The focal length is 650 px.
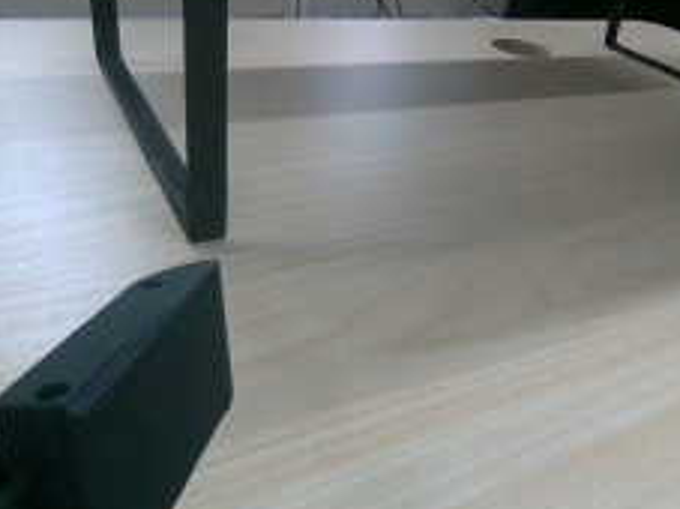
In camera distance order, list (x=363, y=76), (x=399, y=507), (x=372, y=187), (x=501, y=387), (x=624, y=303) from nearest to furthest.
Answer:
1. (x=399, y=507)
2. (x=501, y=387)
3. (x=624, y=303)
4. (x=372, y=187)
5. (x=363, y=76)

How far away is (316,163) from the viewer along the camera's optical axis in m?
0.36

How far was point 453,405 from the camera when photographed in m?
0.21

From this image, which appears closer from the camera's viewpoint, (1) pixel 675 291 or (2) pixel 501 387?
(2) pixel 501 387

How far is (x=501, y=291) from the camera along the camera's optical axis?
26.6 cm

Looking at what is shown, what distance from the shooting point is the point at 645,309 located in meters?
0.26

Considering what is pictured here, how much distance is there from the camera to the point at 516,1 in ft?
5.78

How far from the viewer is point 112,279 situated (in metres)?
0.25

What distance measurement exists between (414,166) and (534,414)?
0.19 metres

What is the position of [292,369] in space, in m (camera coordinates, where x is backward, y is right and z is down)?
(-0.219, -0.015, 0.038)

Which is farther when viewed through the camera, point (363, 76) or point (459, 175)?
point (363, 76)

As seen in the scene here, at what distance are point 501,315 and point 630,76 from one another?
0.45m

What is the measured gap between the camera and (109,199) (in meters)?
0.30

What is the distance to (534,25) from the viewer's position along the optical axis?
29.03 inches

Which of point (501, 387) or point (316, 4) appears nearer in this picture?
point (501, 387)

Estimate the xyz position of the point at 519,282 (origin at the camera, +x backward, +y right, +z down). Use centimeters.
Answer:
(-27.3, 7.8, 1.2)

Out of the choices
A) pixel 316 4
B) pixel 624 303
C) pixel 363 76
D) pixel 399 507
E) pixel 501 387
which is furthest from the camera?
pixel 316 4

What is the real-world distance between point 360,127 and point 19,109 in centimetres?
18.7

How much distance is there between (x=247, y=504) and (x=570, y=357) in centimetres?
12.6

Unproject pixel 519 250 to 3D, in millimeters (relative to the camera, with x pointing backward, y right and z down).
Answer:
(-298, 85, -2)

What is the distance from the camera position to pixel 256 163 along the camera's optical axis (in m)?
0.35

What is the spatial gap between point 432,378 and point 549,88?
15.36 inches

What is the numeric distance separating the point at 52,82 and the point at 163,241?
19.7 centimetres
